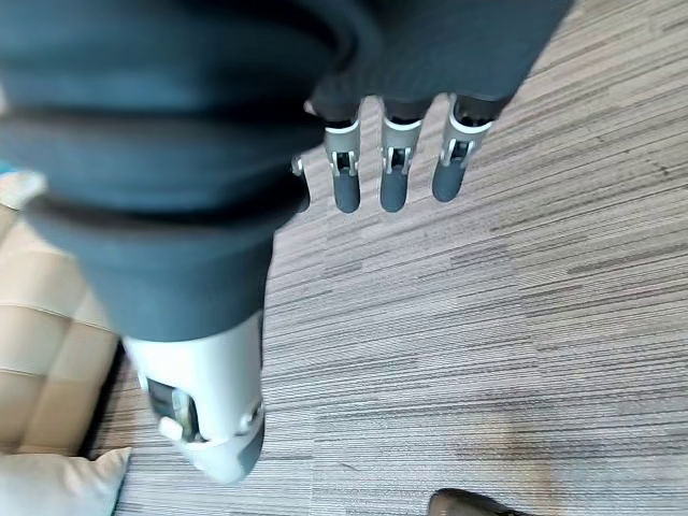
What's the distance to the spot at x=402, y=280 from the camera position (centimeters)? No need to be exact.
The spot at x=402, y=280 sits about 78 cm away.

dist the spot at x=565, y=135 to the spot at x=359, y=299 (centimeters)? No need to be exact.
The distance is about 57 cm.

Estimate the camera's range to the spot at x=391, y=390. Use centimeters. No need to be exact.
Looks like 68 cm.

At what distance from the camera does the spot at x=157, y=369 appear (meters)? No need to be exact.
The depth is 0.07 m.

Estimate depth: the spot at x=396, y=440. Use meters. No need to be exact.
0.64 m from the camera.

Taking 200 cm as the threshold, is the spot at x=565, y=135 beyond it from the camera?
no

